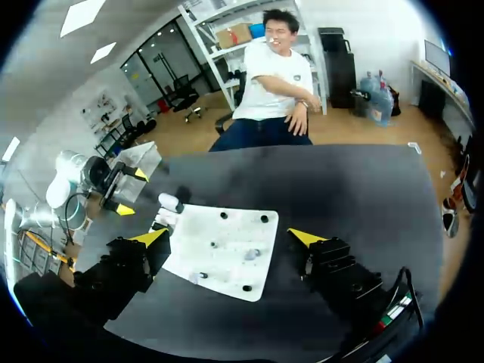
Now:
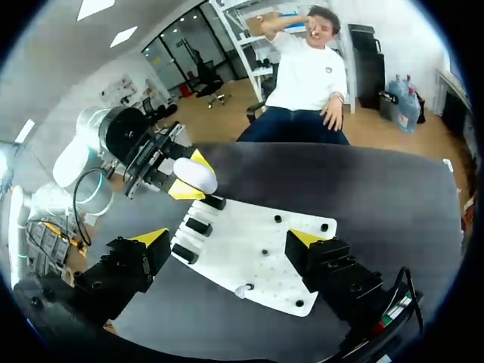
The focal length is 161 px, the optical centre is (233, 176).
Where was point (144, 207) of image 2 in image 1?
[123, 218]
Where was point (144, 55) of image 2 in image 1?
[122, 71]
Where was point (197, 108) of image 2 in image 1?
[175, 122]
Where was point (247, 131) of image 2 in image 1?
[217, 143]
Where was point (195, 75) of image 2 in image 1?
[172, 89]
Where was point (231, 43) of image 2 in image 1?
[204, 57]
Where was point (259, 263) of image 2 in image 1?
[212, 256]
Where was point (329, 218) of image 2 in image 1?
[274, 214]
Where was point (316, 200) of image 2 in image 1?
[262, 199]
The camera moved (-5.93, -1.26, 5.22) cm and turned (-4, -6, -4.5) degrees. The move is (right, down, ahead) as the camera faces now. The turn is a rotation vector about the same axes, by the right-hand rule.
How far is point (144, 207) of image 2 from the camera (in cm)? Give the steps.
Match in image 1: (123, 218)
Lens distortion: too large to triangulate
Estimated depth ≈ 43.9 cm
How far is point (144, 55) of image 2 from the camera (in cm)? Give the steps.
Match in image 1: (122, 71)
Lens distortion: too large to triangulate
Estimated depth ≈ 328.9 cm
